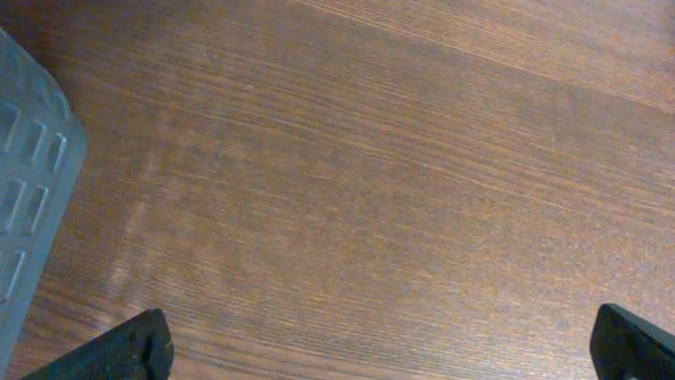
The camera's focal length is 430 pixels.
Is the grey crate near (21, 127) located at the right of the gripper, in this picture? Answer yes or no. No.
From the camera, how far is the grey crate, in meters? About 0.212 m.
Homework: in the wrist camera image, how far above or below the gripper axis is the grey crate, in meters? Up by 0.002 m.
